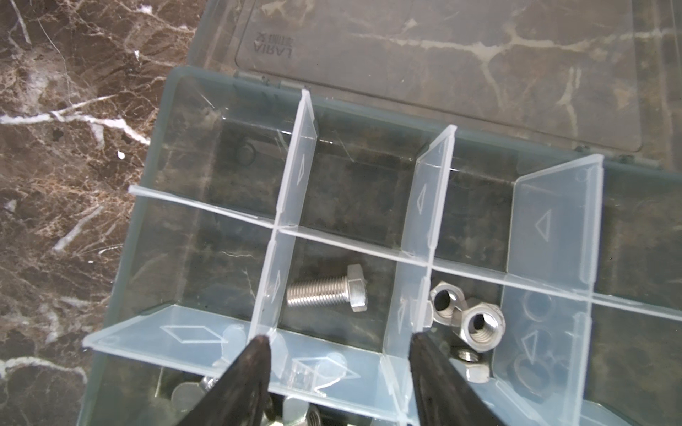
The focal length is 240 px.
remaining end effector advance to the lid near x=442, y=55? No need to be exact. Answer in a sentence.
Looking down the gripper's axis, the fingertips are behind the lid near x=442, y=55 by 15 centimetres.
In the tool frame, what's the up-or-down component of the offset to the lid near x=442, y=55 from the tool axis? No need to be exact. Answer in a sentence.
The gripper's vertical error to the lid near x=442, y=55, expressed in its own frame, is 11 centimetres up.
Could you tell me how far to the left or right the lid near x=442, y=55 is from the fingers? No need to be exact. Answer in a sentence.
I need to move sideways to line up with the lid near x=442, y=55, and the move is 7 centimetres right.
